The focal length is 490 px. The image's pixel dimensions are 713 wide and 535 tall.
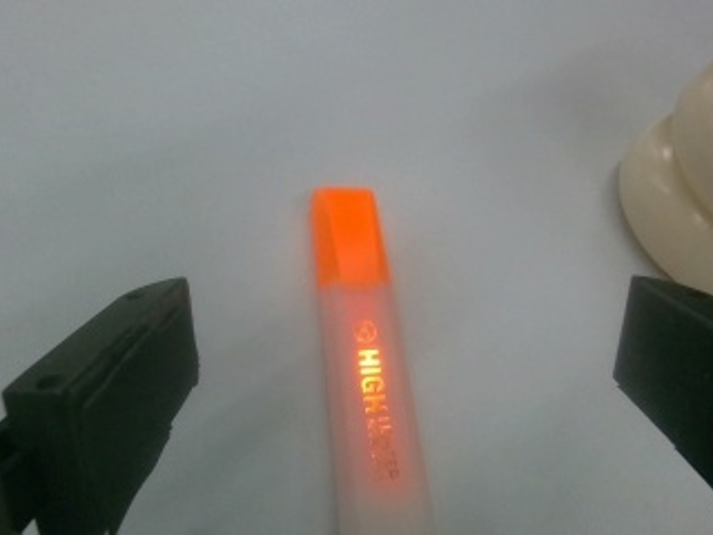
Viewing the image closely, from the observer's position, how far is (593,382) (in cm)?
17.1

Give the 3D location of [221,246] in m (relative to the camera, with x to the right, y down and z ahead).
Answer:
(-0.047, -0.007, 0.168)

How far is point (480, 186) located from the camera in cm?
20.6

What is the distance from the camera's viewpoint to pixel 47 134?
176 mm

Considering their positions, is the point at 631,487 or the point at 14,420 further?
the point at 631,487

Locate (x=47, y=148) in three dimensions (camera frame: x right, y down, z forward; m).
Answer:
(-0.111, -0.043, 0.173)

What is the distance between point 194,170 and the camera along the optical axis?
181mm

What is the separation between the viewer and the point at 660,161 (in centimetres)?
19.0

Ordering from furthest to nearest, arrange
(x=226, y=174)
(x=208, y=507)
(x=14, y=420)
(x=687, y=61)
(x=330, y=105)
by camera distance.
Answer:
1. (x=687, y=61)
2. (x=330, y=105)
3. (x=226, y=174)
4. (x=208, y=507)
5. (x=14, y=420)

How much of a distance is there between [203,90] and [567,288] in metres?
0.168

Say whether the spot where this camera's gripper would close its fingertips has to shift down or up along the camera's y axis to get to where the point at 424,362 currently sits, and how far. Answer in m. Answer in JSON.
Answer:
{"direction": "down", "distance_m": 0.024}

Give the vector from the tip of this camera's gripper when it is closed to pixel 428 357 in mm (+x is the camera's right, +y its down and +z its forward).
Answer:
(14, 23, 50)

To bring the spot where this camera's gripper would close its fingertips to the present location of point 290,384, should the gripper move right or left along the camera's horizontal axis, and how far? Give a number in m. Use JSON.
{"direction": "left", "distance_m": 0.030}

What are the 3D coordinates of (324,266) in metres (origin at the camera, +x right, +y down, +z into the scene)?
(-0.011, 0.000, 0.159)

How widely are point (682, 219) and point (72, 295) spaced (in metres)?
0.215

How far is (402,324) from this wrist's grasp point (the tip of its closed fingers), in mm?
55

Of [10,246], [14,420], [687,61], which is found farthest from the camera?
[687,61]

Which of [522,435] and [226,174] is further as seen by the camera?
[226,174]

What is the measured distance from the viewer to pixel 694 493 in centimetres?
15.8

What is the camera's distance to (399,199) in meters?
0.194

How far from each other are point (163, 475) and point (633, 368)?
4.65 inches

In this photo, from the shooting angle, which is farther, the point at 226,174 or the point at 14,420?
the point at 226,174

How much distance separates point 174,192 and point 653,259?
19.7cm

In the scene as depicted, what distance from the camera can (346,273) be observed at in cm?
15.6

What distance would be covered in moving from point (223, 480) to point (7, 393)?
0.284 ft

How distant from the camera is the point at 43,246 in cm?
15.5

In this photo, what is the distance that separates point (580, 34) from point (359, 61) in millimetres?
146
